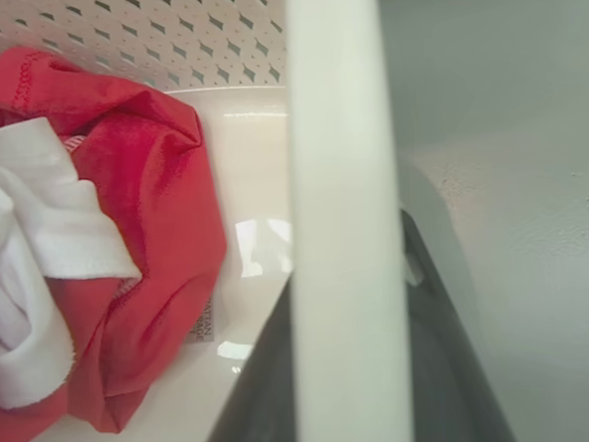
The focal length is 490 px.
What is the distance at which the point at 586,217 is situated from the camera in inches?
7.73

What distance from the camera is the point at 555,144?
8.07 inches

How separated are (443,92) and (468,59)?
0.065 feet

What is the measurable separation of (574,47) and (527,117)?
0.039 meters

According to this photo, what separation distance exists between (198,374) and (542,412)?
153mm

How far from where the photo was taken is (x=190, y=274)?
0.703 feet

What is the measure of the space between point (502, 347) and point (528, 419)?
32mm

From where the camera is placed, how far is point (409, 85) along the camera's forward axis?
23.9cm

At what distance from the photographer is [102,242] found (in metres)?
0.197

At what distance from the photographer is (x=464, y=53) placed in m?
0.228

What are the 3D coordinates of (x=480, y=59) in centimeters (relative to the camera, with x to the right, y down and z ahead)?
(8.9, -7.9, 22.4)

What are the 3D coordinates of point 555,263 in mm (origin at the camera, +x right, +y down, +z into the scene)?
(115, 19, 201)

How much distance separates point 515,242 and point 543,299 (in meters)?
0.028

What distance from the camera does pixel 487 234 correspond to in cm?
21.5

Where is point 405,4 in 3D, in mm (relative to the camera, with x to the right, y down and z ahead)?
(57, -112, 244)

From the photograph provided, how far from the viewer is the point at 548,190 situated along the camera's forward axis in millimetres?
205

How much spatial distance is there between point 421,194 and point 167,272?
119 millimetres

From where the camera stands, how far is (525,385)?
0.660 feet
